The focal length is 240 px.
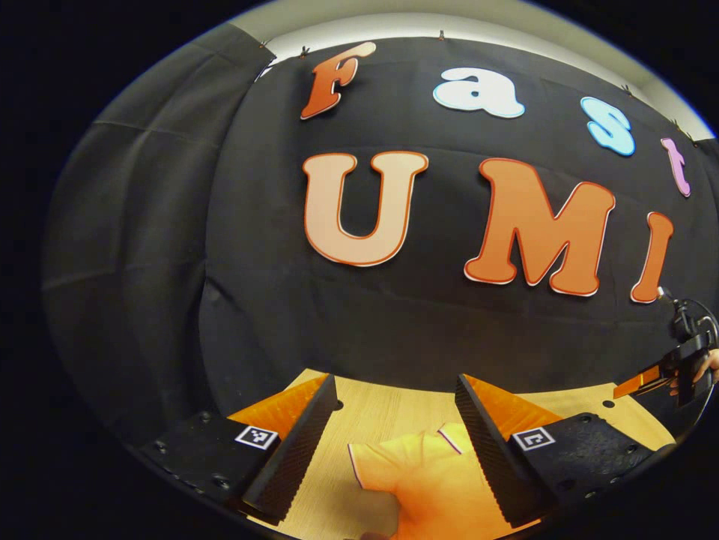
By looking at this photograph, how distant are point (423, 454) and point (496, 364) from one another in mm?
315

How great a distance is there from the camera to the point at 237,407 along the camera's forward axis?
62.7cm

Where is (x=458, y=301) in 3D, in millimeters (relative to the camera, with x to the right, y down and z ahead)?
(227, 82, 513)

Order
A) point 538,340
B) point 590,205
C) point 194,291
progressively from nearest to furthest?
point 590,205 < point 538,340 < point 194,291

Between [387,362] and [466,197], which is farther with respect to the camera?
[387,362]

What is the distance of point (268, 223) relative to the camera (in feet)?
2.10

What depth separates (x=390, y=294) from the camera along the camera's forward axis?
0.57 metres

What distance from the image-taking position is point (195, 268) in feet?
1.88

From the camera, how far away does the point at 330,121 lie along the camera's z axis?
1.820ft

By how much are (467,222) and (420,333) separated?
32.5cm

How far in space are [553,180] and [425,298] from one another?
17.49 inches

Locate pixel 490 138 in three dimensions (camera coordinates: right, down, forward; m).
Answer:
(0.284, -0.350, 0.410)

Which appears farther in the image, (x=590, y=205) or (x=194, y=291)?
(x=194, y=291)

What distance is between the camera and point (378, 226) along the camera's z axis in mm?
553

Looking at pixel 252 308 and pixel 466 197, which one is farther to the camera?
pixel 252 308

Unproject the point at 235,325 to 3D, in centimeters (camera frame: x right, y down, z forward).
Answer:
(-38.0, 18.3, 63.7)

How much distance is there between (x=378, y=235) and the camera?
55.6cm

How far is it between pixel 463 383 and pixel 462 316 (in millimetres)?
438

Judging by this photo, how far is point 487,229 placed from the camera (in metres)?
0.45

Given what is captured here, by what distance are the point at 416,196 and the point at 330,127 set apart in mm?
347

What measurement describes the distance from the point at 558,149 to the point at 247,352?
3.448 ft

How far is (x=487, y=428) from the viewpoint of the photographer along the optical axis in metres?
0.07

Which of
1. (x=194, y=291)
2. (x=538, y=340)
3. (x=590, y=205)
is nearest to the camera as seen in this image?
(x=590, y=205)
